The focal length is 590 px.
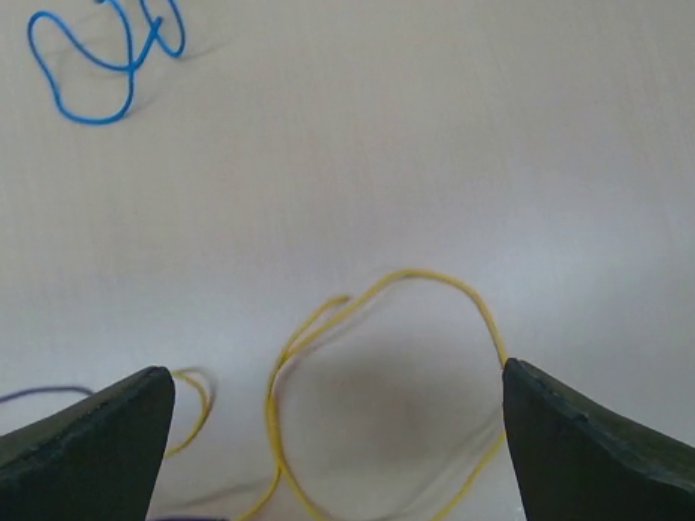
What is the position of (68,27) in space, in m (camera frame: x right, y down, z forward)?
(-0.116, -0.097, 0.254)

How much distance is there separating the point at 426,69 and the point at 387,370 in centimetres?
11.8

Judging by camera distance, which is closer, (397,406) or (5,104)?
(397,406)

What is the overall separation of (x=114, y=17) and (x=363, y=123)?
114 mm

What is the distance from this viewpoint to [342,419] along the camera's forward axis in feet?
0.722

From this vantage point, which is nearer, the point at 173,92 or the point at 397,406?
the point at 397,406

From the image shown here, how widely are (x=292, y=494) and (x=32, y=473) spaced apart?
0.148 meters

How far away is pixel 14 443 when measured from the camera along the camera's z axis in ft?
0.304

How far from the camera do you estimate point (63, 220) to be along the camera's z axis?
9.52 inches

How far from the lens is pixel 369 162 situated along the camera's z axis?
23.3 cm

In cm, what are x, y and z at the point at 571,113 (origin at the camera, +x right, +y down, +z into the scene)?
(8.6, -5.6, 22.9)

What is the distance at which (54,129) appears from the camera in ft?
0.813

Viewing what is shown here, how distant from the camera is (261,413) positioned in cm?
22.3

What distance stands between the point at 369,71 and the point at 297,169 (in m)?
0.048

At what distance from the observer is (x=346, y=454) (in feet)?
0.715

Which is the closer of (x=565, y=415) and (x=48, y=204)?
(x=565, y=415)

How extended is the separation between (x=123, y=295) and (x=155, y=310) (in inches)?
0.57

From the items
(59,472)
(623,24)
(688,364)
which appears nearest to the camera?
(59,472)

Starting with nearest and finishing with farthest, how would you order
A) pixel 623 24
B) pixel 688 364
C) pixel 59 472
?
pixel 59 472, pixel 688 364, pixel 623 24

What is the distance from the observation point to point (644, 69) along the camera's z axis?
0.750 feet

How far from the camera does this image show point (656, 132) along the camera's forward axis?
0.737 ft

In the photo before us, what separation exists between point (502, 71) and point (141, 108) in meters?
0.145

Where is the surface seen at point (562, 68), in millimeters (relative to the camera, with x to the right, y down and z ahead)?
(83, -74, 232)
